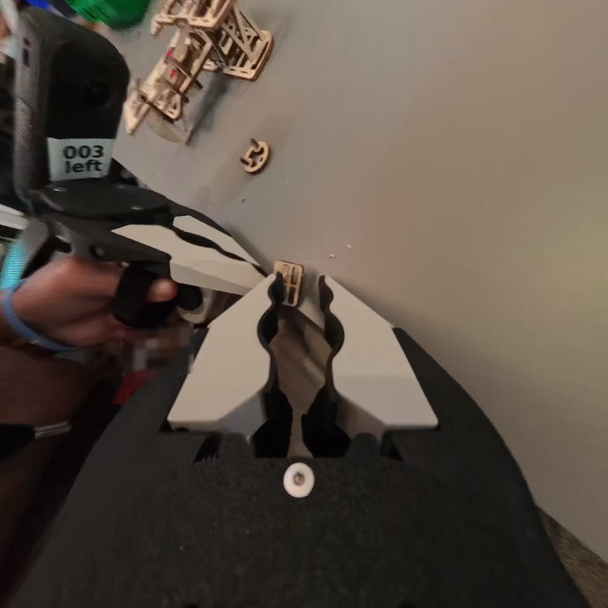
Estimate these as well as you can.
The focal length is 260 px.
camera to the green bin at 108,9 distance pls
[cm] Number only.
40.6
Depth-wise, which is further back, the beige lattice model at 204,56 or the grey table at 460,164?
beige lattice model
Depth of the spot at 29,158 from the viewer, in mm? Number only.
150
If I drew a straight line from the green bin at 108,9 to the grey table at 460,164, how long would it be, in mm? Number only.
623
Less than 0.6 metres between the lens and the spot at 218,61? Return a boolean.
True
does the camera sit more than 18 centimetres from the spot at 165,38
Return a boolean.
True
